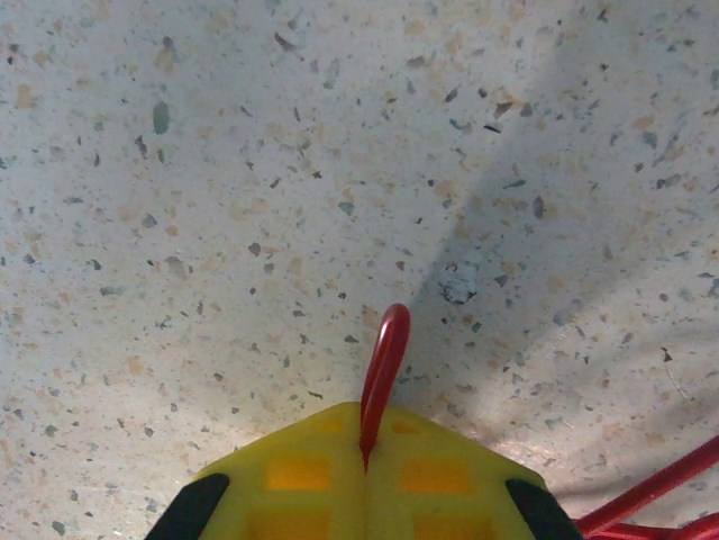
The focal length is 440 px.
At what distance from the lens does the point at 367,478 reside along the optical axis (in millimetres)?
63

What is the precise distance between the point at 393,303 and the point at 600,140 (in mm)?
47

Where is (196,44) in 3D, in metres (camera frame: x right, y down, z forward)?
(-0.029, -0.040, 0.077)

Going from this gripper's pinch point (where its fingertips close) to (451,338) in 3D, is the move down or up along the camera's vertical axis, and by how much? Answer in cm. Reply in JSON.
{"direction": "up", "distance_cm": 2.1}

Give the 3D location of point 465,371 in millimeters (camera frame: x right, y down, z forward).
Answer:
(22, 21, 89)

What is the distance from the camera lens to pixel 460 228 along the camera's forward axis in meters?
0.082

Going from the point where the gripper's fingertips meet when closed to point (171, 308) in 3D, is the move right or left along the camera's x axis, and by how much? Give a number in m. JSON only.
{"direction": "left", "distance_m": 0.041}

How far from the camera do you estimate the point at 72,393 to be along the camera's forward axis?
9.9 centimetres

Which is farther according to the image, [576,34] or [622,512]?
[622,512]

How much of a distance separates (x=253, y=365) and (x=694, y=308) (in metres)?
0.088

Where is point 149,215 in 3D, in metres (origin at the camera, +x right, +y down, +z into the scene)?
(-0.041, -0.011, 0.086)

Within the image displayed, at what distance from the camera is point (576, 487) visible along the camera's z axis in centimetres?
9.4

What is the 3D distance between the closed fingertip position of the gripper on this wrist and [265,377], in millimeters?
24

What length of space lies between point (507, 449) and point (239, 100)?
0.088 meters

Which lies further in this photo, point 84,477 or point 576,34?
point 84,477

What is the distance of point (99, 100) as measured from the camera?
81 mm

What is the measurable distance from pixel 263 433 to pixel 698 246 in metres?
0.094

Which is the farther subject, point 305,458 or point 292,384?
point 292,384

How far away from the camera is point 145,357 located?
3.72 inches

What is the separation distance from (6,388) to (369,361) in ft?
0.277

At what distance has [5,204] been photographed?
0.289ft

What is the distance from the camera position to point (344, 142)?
0.260 ft

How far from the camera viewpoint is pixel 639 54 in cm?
7.2

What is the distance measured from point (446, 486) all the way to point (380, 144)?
57 millimetres

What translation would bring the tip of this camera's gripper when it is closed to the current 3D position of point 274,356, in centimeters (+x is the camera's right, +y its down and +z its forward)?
(-1.9, -1.6, -0.1)
